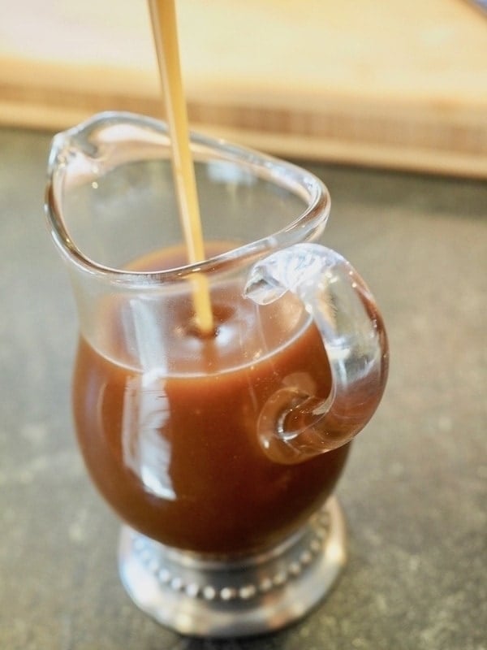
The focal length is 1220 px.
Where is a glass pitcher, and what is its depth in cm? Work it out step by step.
Position in the image: (225, 388)
Edge pixels: (164, 124), (261, 628)
Size in pixels = √((261 − 164)² + (628 − 124)²) = 513 px
Real size ≈ 13.2 cm
Depth = focal length × real size / size in pixels = 1220 × 13.2 / 513 = 31.4 cm
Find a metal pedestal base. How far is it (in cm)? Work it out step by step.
Position in the image: (234, 580)
Edge pixels: (128, 593), (342, 565)
Size in pixels = √((342 − 128)² + (593 − 565)²) = 216 px
Real size ≈ 6.3 cm
Depth = focal length × real size / size in pixels = 1220 × 6.3 / 216 = 35.6 cm
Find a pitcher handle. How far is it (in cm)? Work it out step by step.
Position in the image: (342, 344)
Edge pixels: (321, 245), (325, 450)
Size in pixels = √((325 − 321)² + (450 − 245)²) = 205 px
Real size ≈ 4.7 cm
Depth = focal length × real size / size in pixels = 1220 × 4.7 / 205 = 28.0 cm
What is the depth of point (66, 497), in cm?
38.5
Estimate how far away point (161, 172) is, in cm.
36.2
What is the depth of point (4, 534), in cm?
37.5
